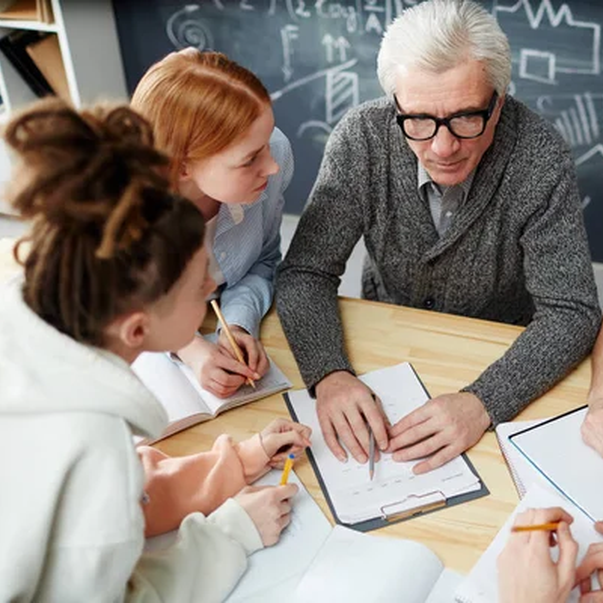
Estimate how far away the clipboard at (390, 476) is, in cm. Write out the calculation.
Opposite edges: (363, 374), (422, 514)
Actual span across the line of sight ≈ 22.2 cm
Apparent span = √((422 - 363)² + (514 - 374)²) = 152 px
Focal length ≈ 780 px
Depth = focal length · actual span / apparent span = 780 · 22.2 / 152 = 113.9 cm
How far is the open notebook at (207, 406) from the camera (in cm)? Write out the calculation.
Opposite edges: (162, 436), (291, 385)
Actual span across the line of sight ≈ 23.4 cm
Apparent span = √((291 - 162)² + (436 - 385)²) = 139 px
Depth = focal length · actual span / apparent span = 780 · 23.4 / 139 = 131.3 cm
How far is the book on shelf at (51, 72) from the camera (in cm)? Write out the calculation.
Opposite edges: (51, 34), (69, 102)
Actual span across the line of sight ≈ 25.9 cm
Apparent span = √((69 - 51)² + (102 - 34)²) = 70 px
Depth = focal length · actual span / apparent span = 780 · 25.9 / 70 = 288.6 cm
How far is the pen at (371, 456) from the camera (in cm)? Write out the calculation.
Opposite edges: (372, 432), (371, 480)
Actual span across the line of sight ≈ 7.4 cm
Apparent span = √((372 - 371)² + (480 - 432)²) = 48 px
Depth = focal length · actual span / apparent span = 780 · 7.4 / 48 = 120.2 cm
